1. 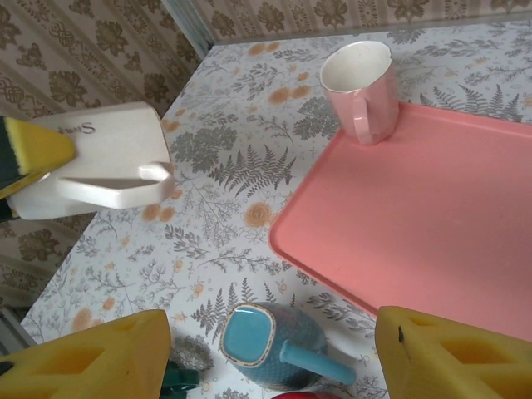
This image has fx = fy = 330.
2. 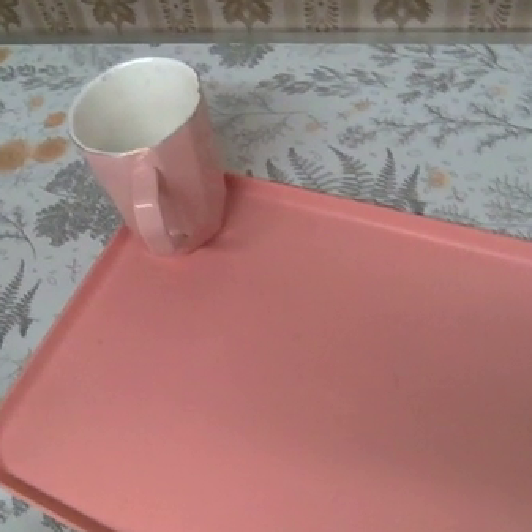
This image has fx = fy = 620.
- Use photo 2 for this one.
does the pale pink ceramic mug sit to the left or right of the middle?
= left
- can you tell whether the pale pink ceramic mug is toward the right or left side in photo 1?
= right
